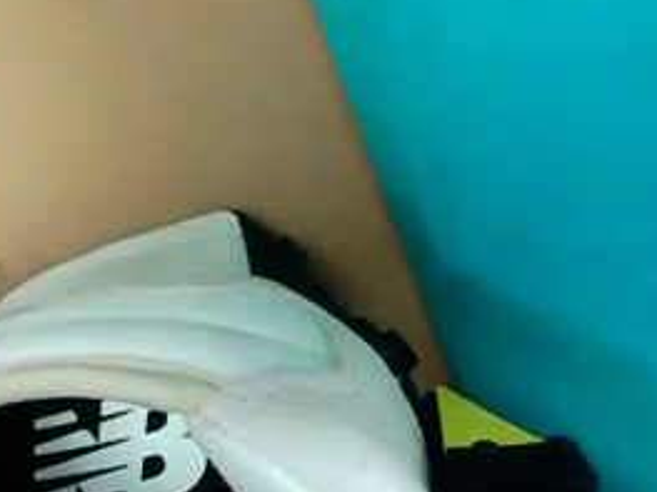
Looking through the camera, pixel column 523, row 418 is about 146 mm away.
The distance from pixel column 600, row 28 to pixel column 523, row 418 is 119 mm.
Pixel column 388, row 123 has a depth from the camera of 148 mm.
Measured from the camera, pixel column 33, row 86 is 141 mm away.
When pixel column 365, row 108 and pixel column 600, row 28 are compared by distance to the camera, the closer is pixel column 600, row 28.
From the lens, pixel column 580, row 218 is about 89 mm away.
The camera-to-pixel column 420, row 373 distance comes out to 181 mm.
